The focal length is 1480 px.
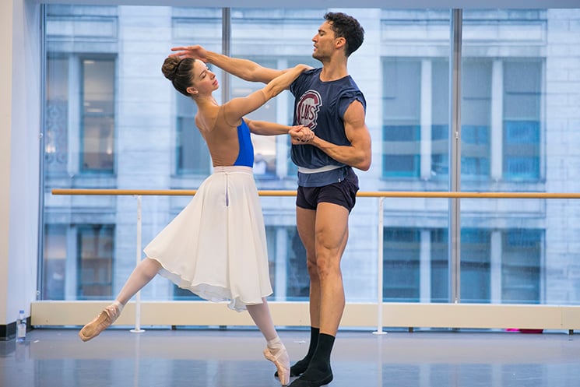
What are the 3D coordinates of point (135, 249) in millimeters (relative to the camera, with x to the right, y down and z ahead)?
(-1142, 413, 10898)

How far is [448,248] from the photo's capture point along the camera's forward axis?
428 inches

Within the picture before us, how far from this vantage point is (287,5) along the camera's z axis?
9.96 m

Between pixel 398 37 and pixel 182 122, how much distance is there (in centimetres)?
173

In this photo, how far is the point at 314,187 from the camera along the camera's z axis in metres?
6.29

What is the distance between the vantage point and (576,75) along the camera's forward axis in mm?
10935

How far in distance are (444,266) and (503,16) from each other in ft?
6.26

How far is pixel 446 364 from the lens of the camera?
739cm

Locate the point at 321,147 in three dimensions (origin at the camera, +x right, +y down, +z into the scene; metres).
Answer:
(0.13, -0.19, 6.02)

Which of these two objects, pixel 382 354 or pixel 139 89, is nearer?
pixel 382 354

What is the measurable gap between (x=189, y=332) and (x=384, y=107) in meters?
2.47

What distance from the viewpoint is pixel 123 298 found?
6.00 metres

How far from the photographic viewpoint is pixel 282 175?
11.1 m

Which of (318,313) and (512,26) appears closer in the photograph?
(318,313)

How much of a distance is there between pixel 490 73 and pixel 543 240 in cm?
129

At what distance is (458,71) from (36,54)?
10.4ft

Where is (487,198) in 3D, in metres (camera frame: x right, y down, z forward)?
(1.45, 0.04, 10.84)

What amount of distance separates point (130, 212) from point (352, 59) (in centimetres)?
202

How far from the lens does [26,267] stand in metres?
9.60

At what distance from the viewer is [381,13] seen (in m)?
11.0

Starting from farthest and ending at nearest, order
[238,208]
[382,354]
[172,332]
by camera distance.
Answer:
[172,332] → [382,354] → [238,208]

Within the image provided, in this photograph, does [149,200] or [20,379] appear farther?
[149,200]

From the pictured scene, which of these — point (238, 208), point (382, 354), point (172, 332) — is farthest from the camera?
point (172, 332)
